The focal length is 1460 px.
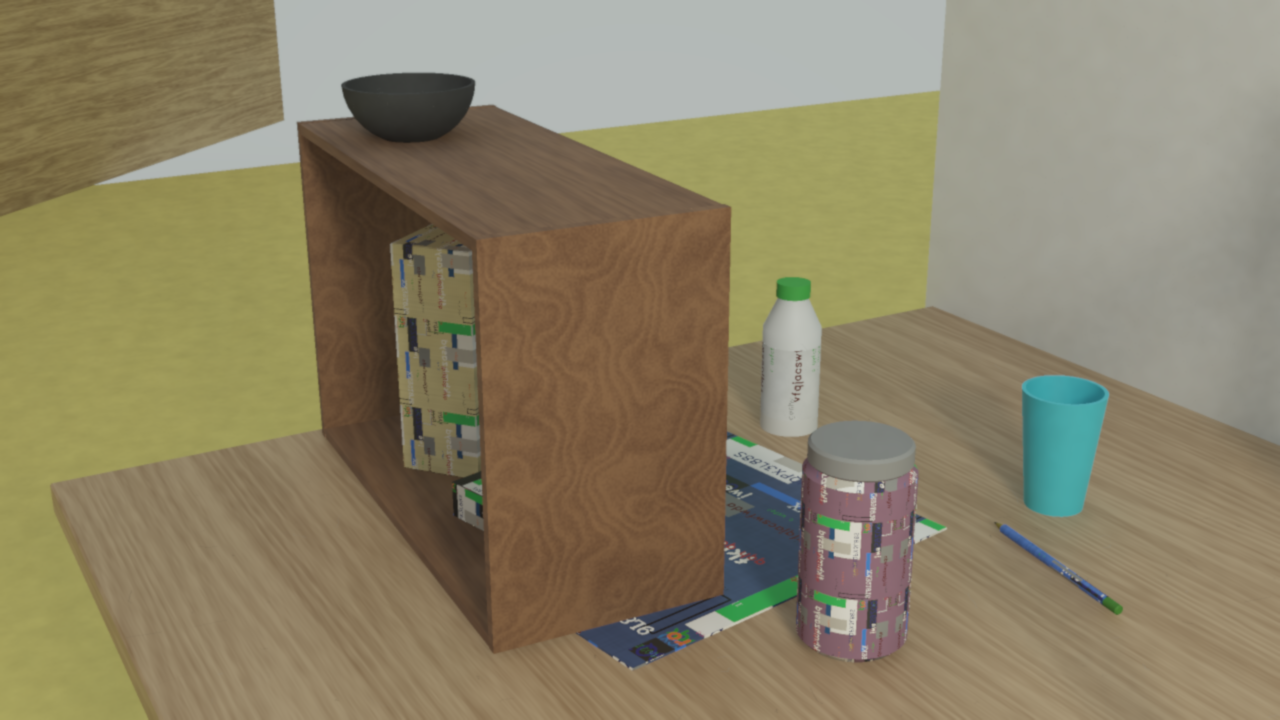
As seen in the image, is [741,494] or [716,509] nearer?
[716,509]

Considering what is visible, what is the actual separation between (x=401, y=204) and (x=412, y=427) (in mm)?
199

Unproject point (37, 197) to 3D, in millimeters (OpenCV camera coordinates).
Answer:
(-2002, -540, 4856)

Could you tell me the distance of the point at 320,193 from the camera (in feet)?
3.99

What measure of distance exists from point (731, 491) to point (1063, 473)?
25.9cm

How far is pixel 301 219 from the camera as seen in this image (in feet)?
15.30

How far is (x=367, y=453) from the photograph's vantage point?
1.23m

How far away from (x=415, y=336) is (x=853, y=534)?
0.42 metres

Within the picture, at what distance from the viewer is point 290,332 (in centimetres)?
362.0

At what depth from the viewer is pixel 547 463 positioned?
3.029 ft

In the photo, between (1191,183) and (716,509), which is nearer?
(716,509)

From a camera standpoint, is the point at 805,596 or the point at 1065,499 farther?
the point at 1065,499

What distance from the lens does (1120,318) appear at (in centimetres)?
140.3

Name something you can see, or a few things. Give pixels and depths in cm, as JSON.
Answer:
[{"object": "box", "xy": [436, 352], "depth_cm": 115.6}, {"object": "cup", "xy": [1060, 441], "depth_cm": 111.2}]

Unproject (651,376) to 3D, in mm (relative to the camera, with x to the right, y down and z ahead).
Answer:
(7, 11, 939)

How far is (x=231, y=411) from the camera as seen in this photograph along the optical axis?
10.274 feet

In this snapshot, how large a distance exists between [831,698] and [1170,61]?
2.338ft

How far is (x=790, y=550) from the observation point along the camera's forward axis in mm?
1084
